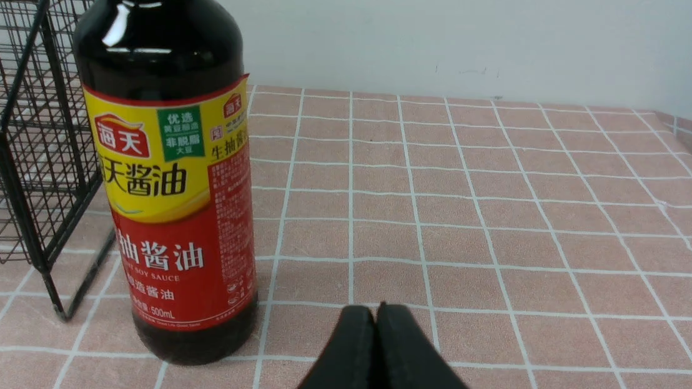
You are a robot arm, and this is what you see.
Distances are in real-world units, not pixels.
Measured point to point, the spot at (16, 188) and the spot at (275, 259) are 153 mm apart.
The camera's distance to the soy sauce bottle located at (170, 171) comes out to 217 mm.
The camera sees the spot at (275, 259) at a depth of 367 mm.
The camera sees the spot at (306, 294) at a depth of 342 mm.
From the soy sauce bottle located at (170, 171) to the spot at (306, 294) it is 150 mm.
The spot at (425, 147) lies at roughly 503 mm from the camera.
